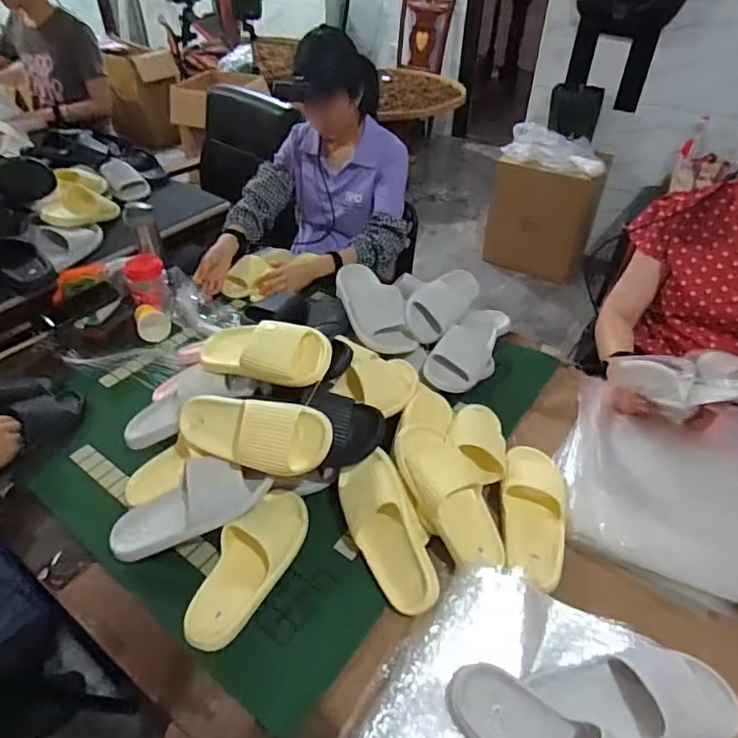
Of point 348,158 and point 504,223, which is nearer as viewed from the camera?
point 348,158

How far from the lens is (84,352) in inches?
46.24

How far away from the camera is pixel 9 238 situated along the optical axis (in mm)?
1242

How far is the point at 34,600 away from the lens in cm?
95.1

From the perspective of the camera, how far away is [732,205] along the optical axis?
1018 millimetres

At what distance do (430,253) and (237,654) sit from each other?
2.070m

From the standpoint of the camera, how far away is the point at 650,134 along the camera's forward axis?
2070 millimetres

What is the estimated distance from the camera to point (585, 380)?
3.443 ft

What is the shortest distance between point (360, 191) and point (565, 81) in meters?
1.281

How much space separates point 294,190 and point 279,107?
47.8cm

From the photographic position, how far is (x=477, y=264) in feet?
8.089

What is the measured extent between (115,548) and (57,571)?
93mm

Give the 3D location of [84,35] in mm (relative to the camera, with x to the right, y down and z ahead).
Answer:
(-975, -1146, 1805)

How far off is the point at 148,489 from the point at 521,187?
6.527 feet

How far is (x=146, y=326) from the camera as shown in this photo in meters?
1.161

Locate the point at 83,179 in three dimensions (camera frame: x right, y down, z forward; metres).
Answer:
(-0.732, -0.487, 1.351)

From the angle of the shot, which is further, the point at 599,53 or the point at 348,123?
the point at 599,53

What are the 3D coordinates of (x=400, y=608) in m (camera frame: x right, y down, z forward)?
(0.044, 0.330, 0.724)

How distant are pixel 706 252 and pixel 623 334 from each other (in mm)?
217

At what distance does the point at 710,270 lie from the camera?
3.437 ft

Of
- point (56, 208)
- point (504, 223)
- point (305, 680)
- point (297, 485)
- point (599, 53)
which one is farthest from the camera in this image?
point (504, 223)

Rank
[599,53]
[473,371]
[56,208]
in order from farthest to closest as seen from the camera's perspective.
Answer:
1. [599,53]
2. [56,208]
3. [473,371]

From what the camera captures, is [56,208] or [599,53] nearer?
[56,208]
